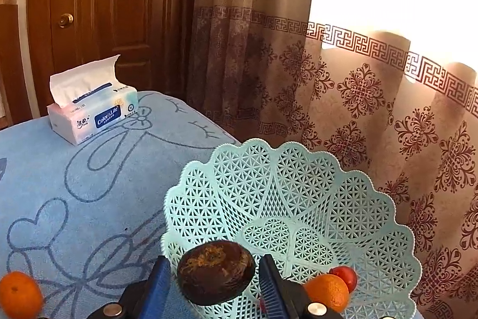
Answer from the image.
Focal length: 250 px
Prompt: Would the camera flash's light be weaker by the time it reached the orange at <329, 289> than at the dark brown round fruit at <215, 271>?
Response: Yes

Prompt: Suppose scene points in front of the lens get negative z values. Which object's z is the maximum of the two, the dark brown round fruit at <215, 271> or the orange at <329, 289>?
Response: The dark brown round fruit

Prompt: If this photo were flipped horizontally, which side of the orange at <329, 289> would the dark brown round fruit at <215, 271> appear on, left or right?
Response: Right

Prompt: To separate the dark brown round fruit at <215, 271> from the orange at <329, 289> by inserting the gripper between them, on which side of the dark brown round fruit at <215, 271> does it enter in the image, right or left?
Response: Right

